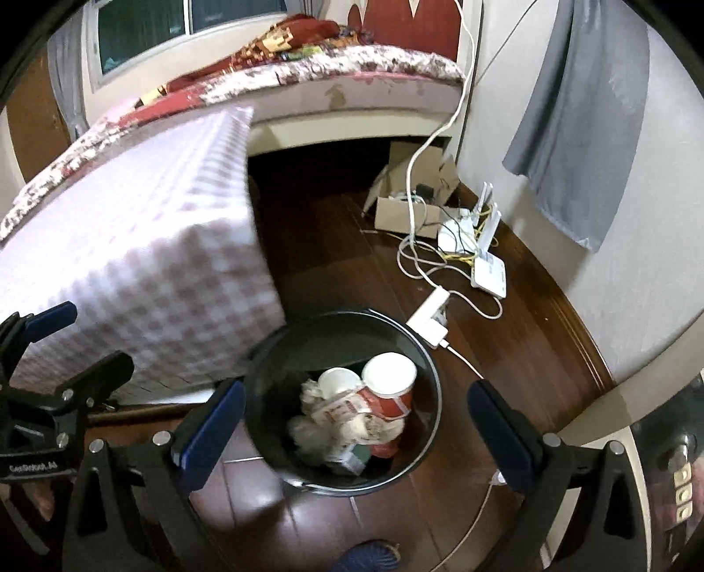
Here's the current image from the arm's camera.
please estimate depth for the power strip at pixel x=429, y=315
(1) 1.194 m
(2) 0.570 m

(2)

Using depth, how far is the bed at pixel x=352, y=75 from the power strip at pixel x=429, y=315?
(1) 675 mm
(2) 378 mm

(1)

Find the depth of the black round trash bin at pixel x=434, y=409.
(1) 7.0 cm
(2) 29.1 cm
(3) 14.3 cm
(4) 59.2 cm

(2)

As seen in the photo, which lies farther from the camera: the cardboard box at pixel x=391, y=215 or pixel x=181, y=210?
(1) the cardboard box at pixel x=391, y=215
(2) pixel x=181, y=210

(1)

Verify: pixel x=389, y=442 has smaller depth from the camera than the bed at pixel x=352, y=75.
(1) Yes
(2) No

(1)

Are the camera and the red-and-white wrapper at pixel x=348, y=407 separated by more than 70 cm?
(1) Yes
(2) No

(2)

